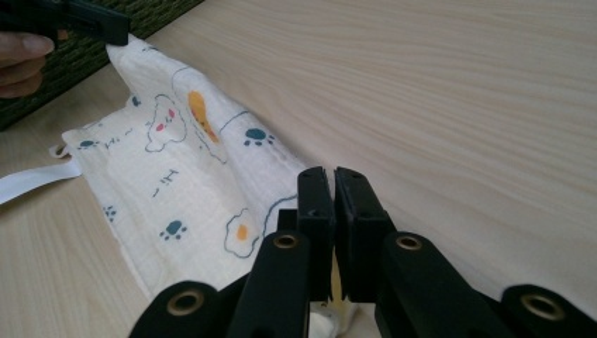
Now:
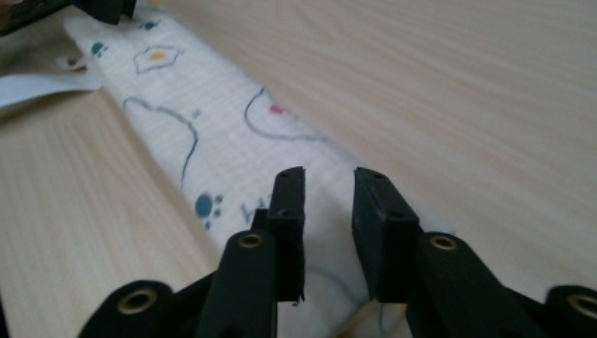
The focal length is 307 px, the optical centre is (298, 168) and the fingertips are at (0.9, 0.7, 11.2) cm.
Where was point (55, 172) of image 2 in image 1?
[33, 263]
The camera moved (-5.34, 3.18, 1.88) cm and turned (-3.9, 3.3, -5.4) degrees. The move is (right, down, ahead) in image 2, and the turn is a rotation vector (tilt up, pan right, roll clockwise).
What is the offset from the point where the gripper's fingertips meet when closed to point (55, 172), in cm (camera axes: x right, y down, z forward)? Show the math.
Match in image 1: (33, 263)
Lens distortion: small
Corrected for the turn = (33, 263) rotated by (3.9, -3.3, 5.4) degrees = (-2, 218)
Shift in x = -2 - 55 = -57 px
Pixels from centre = -2 - 298 = -300 px
Depth = (focal length × move right - pixels from centre × move ahead) / shift = (307 × (-5.34) - (-300) × 1.88) / (-57) = (-1639.38 - (-564)) / (-57) = -1075.38 / (-57) = 18.9 cm
Right of the camera = (x - centre x) × depth / focal length = (55 - 298) × 18.9 / 307 = -15.0 cm
Down from the camera = (y - centre y) × depth / focal length = (172 - 168) × 18.9 / 307 = 0.2 cm
From the fingertips = (right, down, depth) - fingertips = (-15.0, 0.2, 18.9) - (0.9, 0.7, 11.2) = (-15.9, -0.5, 7.7) cm
Between the fingers? no
